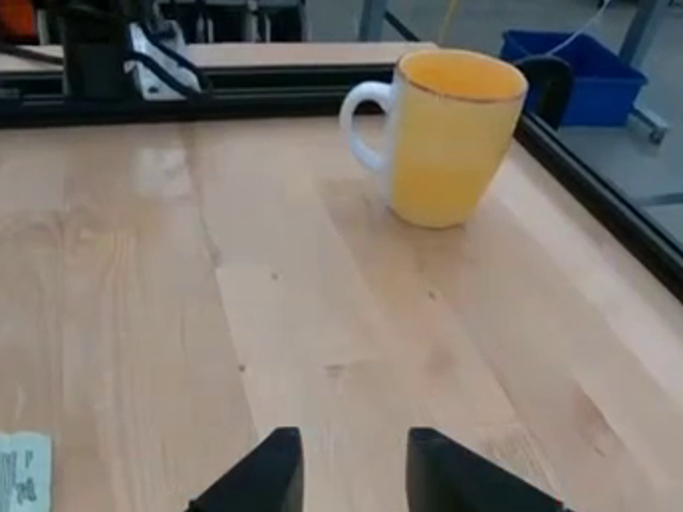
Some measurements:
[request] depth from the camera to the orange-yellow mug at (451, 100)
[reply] 15.2 inches
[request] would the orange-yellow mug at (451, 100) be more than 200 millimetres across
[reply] nope
